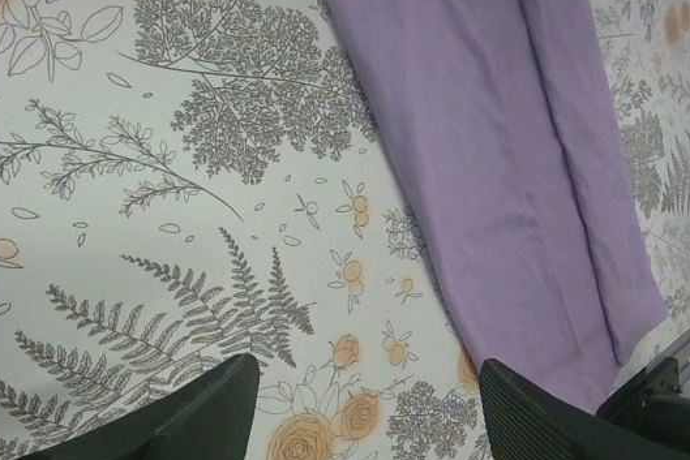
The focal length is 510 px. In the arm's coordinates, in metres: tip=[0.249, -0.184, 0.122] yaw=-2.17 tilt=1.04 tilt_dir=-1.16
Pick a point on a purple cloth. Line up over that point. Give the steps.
Purple cloth: at (485, 84)
Going straight down, the gripper lands at: (208, 333)
Gap right in the image ≈ 0.190 m
Gap up in the image ≈ 0.153 m
Image right, in the arm's axes = (cos(yaw), sin(yaw)) = (cos(-2.17), sin(-2.17)) = (-0.564, -0.826)
Image up, in the arm's axes = (-sin(yaw), cos(yaw)) = (0.826, -0.564)
Move = gap right · image right + gap up · image up = 0.190 · (-0.564, -0.826) + 0.153 · (0.826, -0.564) = (0.019, -0.243) m
Target = tip + move = (0.249, -0.184) + (0.019, -0.243) = (0.268, -0.427) m
Distance to move = √(0.019² + (-0.243)²) = 0.244 m
Lined up to begin with (within 0.02 m)? 0.244 ≥ 0.02, so no
